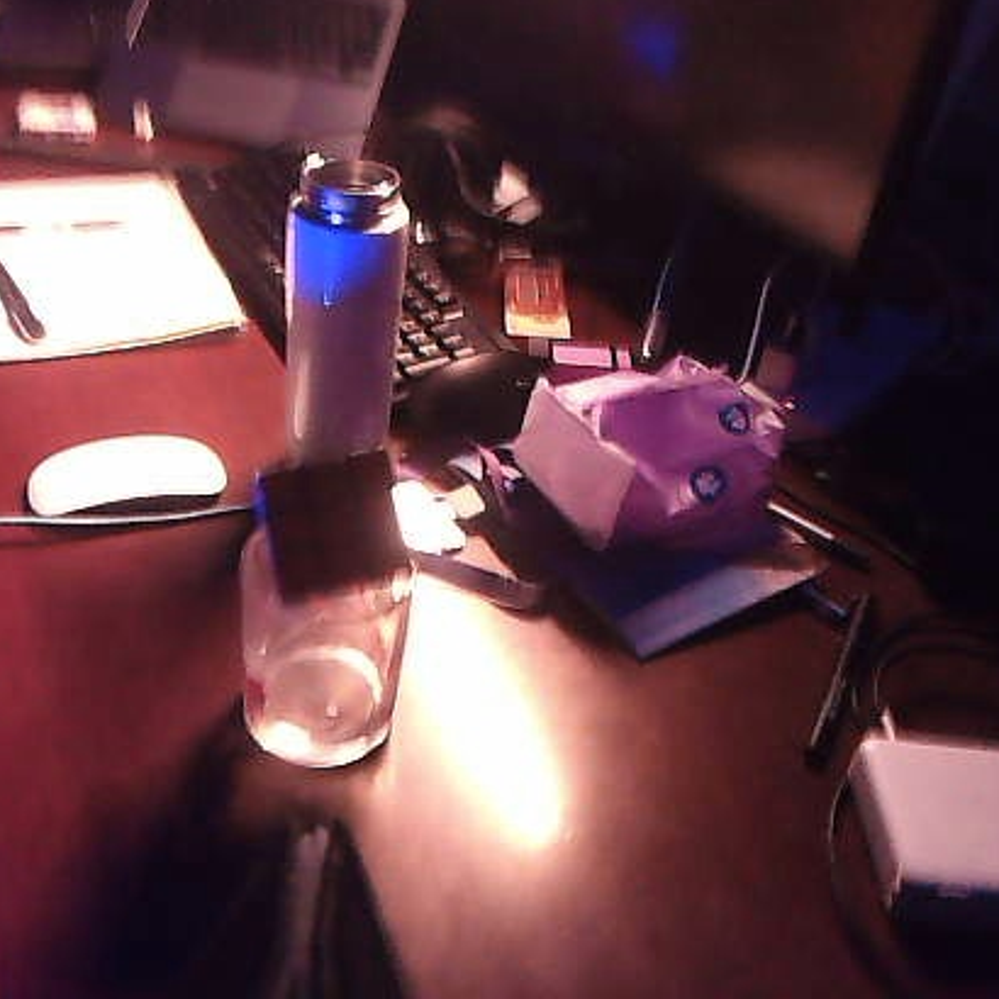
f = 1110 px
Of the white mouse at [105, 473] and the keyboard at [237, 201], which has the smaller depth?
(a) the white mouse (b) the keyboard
(a) the white mouse
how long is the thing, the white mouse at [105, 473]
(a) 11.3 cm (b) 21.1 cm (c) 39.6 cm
(a) 11.3 cm
